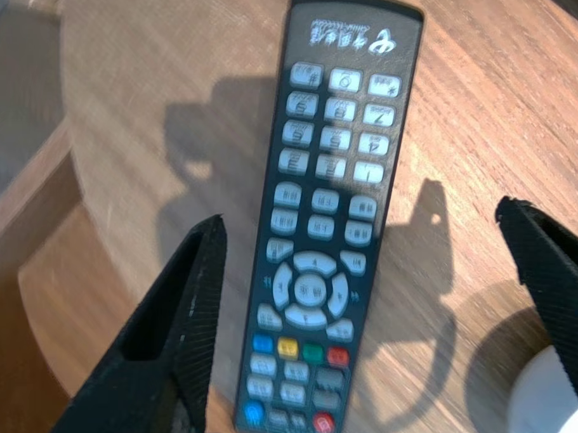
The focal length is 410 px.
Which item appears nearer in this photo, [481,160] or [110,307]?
[481,160]

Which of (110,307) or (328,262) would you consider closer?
(328,262)

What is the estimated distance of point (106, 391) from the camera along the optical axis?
0.212 feet

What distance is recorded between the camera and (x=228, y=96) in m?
0.177

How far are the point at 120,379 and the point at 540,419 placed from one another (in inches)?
6.32

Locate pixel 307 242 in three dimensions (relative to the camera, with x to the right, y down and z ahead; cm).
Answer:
(0.7, 1.0, 16.4)

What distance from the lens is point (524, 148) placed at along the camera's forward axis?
0.168 metres

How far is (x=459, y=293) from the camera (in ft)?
0.582

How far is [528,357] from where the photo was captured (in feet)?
0.581

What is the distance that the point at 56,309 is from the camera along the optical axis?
311 millimetres

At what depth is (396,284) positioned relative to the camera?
180 millimetres

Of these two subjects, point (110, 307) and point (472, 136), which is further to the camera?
point (110, 307)

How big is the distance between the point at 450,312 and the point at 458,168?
6.3cm

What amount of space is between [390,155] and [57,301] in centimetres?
27.9

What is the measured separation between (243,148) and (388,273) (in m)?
0.084

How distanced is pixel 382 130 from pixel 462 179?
4.4 cm

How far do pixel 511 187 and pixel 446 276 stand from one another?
46 millimetres

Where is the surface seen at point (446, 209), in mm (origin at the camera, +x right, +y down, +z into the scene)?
(67, -3, 173)

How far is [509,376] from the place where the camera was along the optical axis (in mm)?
179

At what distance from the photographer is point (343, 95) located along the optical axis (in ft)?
0.510

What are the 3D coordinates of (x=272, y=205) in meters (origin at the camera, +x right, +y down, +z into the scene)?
(-0.006, -0.004, 0.163)
